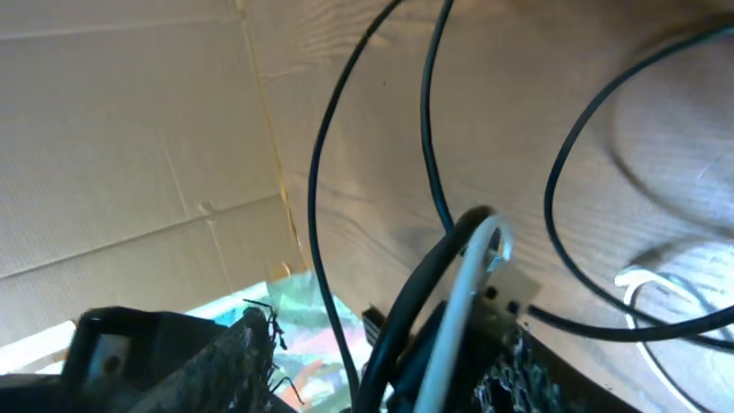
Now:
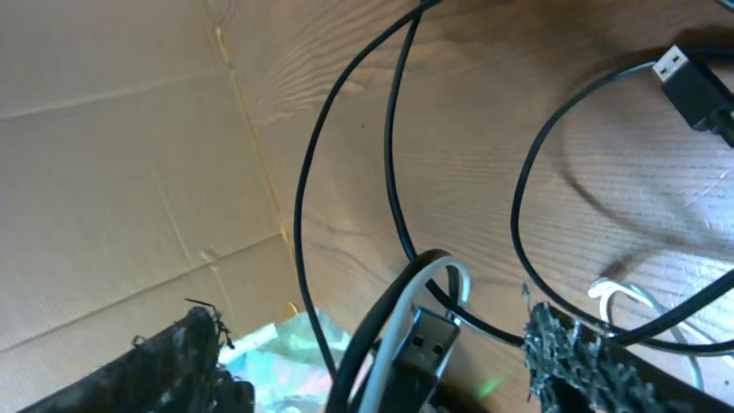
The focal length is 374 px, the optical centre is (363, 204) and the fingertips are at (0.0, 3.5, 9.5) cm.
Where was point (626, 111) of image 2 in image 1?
[701, 83]
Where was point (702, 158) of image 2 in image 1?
out of view
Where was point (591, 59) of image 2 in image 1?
[669, 19]
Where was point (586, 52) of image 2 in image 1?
[665, 11]
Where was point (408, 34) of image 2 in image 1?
out of view
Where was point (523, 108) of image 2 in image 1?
[575, 74]
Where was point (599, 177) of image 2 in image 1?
[650, 157]
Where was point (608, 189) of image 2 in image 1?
[658, 171]
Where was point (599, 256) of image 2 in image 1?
[632, 242]
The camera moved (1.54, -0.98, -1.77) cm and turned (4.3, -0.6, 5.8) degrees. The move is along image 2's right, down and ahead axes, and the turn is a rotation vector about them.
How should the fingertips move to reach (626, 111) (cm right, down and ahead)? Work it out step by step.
Same point in image 1: (701, 83)
Lens distortion: small
With the camera's turn undone = (701, 83) rotated by (-4.3, 0.6, -5.8) degrees = (687, 79)
Disparity in x = 687 − 626 = 61 px
Pixels from centre = 687 − 363 = 324 px
Depth = (focal length × move right − pixels from centre × move ahead) ÷ disparity = (374 × 1.54 − 324 × (-1.77)) ÷ 61 = (575.96 − (-573.48)) ÷ 61 = 1149.44 ÷ 61 = 18.8 cm
Right of the camera ≈ 13.4 cm
Down from the camera ≈ -4.8 cm
Offset = (right, down, depth) − fingertips = (13.4, -4.8, 18.8) − (0.0, 3.5, 9.5) = (13.4, -8.3, 9.3) cm
Between the fingers? no
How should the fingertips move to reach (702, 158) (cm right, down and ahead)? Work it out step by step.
Same point in image 1: out of view, so can't triangulate
Estimated depth ≈ 16.8 cm
Right of the camera ≈ 15.4 cm
Down from the camera ≈ -2.1 cm
Offset = (right, down, depth) − fingertips = (15.4, -2.1, 16.8) − (0.0, 3.5, 9.5) = (15.4, -5.6, 7.3) cm
Between the fingers? no
